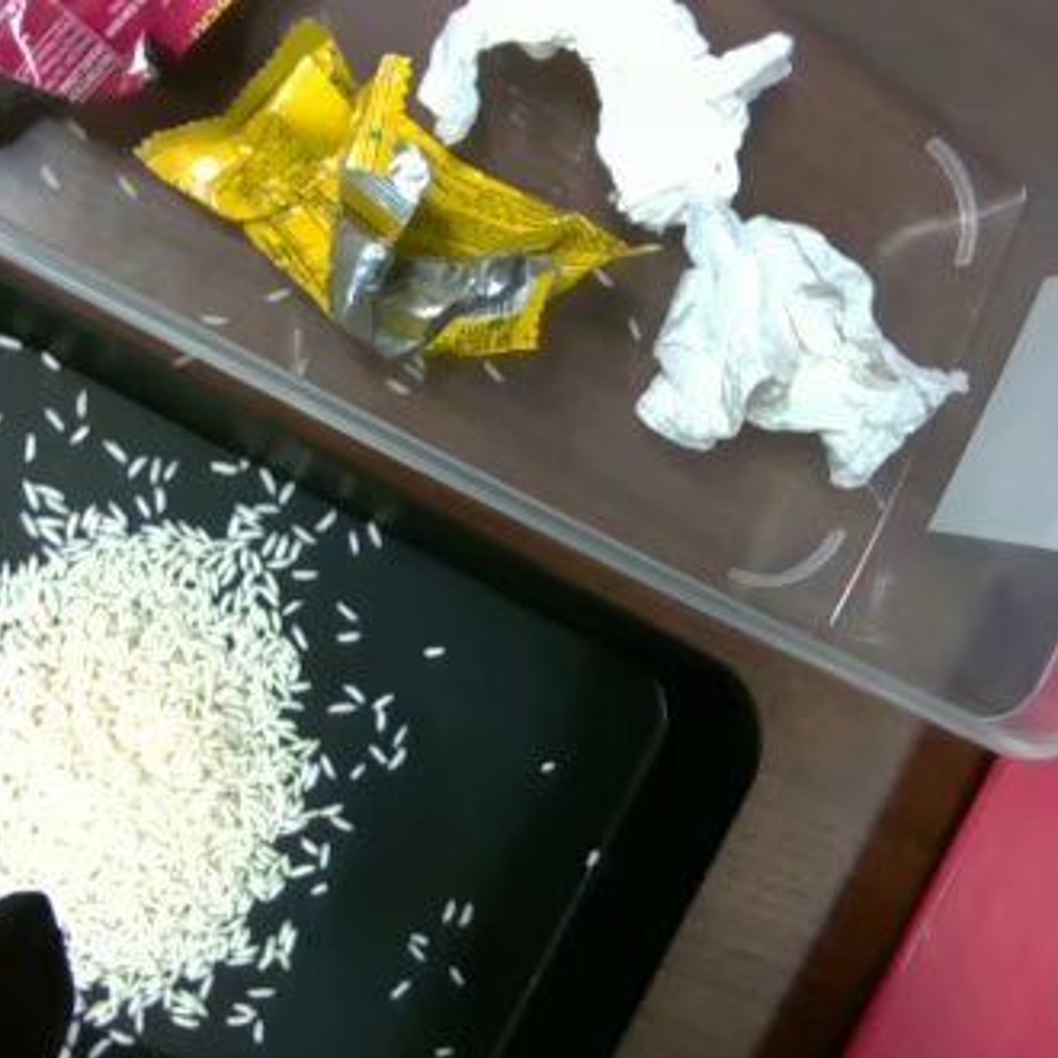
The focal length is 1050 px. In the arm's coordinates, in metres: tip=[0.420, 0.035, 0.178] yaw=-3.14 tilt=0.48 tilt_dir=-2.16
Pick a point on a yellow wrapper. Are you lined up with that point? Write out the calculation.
Yellow wrapper: at (290, 161)
Spot straight below the gripper: (378, 668)
Offset right in the picture ≈ -0.022 m
Offset up in the picture ≈ 0.123 m
Picture right, in the arm's axes = (cos(yaw), sin(yaw)) = (cos(-3.14), sin(-3.14)) = (-1.000, -0.002)
Picture up, in the arm's axes = (-sin(yaw), cos(yaw)) = (0.002, -1.000)
Move = offset right · picture right + offset up · picture up = -0.022 · (-1.000, -0.002) + 0.123 · (0.002, -1.000) = (0.022, -0.123) m
New position = tip + move = (0.420, 0.035) + (0.022, -0.123) = (0.442, -0.088) m
Distance to move = √(0.022² + (-0.123)²) = 0.125 m
Lined up (within 0.02 m)? 0.125 ≥ 0.02, so no
